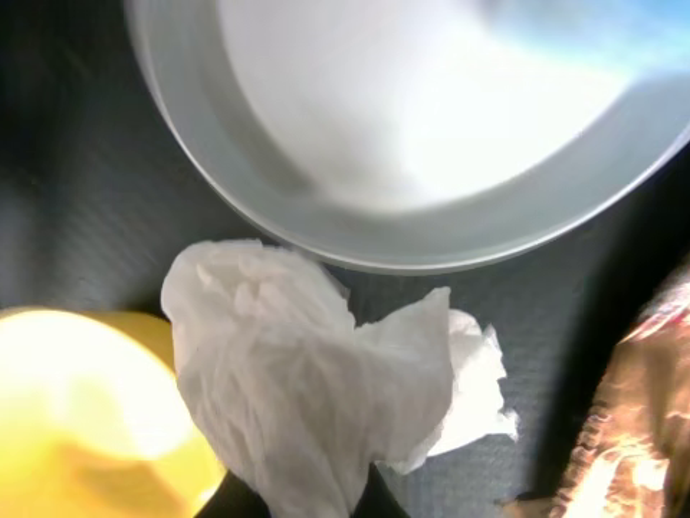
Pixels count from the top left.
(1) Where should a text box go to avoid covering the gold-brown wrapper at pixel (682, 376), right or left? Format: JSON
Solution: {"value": "left"}
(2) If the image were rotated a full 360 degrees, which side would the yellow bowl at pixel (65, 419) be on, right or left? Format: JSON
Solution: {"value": "left"}
